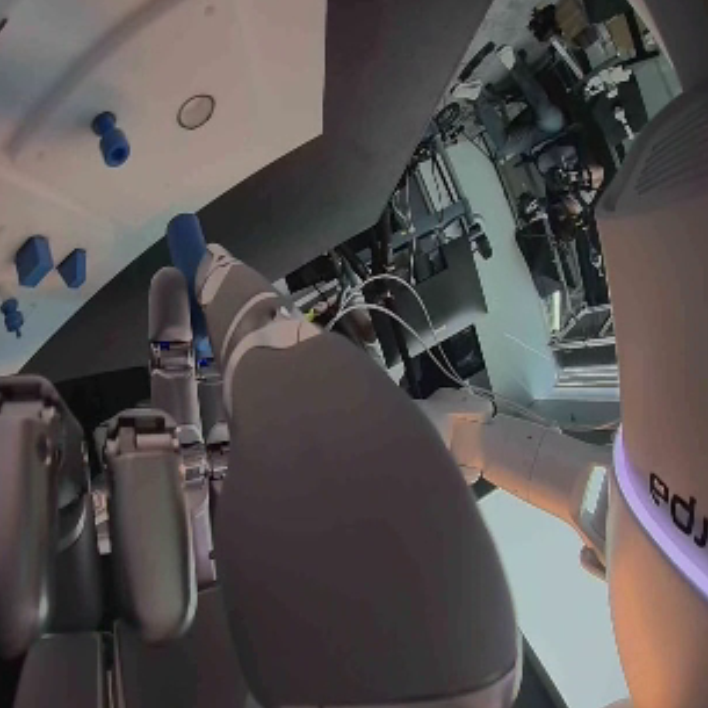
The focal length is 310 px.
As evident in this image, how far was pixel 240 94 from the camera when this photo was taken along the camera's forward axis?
15.5 cm

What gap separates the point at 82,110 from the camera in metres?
0.09

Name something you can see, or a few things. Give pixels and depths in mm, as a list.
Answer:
- blue peg (107,135): 98 mm

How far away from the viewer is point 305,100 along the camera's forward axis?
0.20 meters

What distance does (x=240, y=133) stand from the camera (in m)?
0.19

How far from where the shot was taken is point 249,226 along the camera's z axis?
0.35m

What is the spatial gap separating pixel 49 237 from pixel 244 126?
140mm

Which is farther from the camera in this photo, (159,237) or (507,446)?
(507,446)

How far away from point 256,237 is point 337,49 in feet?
0.84

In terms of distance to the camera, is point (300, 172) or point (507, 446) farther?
point (507, 446)

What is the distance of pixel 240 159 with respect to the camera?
21.5 cm

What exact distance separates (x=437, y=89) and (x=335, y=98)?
124 millimetres

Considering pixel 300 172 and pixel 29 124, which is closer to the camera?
pixel 29 124

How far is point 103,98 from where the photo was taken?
0.298 feet

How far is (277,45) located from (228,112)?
1.76 inches

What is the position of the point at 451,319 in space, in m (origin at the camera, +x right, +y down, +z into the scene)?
(0.490, -0.142, 1.567)

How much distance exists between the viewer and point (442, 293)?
5.160 feet

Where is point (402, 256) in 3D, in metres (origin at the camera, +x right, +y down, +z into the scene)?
(0.258, -0.398, 1.611)
